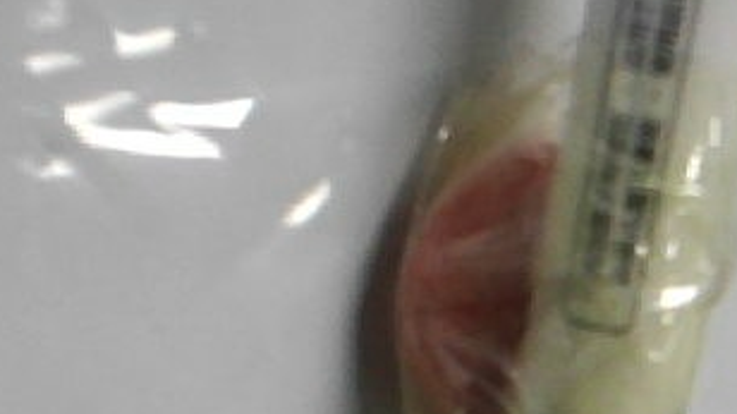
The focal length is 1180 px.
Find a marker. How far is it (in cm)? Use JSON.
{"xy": [637, 252], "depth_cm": 9.6}
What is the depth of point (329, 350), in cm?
11.1
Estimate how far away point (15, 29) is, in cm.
8.9
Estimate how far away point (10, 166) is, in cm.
9.2
